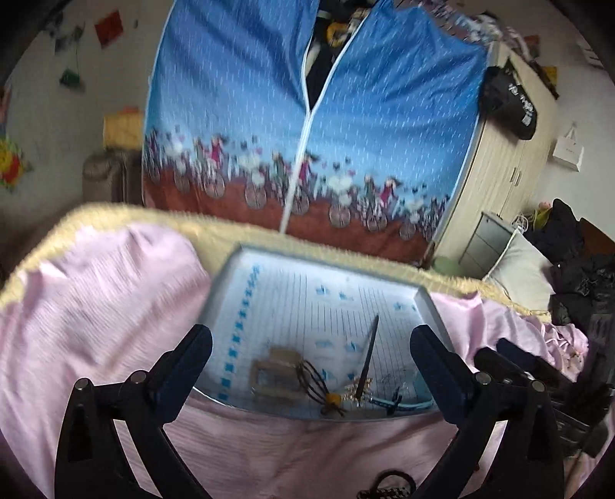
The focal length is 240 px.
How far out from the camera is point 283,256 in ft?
1.264

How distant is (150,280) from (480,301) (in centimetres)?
62.5

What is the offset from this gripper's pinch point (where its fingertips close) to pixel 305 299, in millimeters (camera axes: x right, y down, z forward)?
(-5, 25, 216)

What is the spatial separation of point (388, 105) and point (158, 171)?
1049mm

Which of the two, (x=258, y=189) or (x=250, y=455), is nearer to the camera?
(x=250, y=455)

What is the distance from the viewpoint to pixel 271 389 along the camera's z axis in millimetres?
201

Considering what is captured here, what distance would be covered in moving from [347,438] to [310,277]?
0.256m

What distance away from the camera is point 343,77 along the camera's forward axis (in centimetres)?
72.5

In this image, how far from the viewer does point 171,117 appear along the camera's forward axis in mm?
750

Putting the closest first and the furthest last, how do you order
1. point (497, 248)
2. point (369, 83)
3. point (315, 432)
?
point (315, 432)
point (369, 83)
point (497, 248)

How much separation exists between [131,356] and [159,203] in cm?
102.7

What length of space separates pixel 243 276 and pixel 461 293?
1.588ft

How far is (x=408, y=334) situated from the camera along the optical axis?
34.2 centimetres

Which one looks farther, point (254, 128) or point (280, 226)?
point (280, 226)

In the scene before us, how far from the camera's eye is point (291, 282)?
369mm

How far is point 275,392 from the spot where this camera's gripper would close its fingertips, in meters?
0.121

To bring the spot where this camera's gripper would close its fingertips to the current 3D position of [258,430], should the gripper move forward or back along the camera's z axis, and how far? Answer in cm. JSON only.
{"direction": "forward", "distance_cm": 5.0}

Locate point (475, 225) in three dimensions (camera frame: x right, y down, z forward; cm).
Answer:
(95.6, -19.0, 109.9)

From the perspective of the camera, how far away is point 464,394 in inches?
2.15

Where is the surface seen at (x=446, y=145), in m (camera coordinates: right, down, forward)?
(0.610, -0.502, 0.826)

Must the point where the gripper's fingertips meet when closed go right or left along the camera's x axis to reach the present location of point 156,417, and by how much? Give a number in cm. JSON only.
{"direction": "left", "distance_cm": 4.8}

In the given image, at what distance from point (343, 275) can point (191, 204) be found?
0.858m

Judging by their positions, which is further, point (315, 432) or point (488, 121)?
point (488, 121)

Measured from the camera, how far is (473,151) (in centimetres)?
89.4

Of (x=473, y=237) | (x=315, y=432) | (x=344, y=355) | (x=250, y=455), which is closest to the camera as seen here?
(x=250, y=455)

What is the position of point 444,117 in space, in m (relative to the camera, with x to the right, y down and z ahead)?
(0.583, -0.611, 0.759)

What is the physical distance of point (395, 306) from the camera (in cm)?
39.2
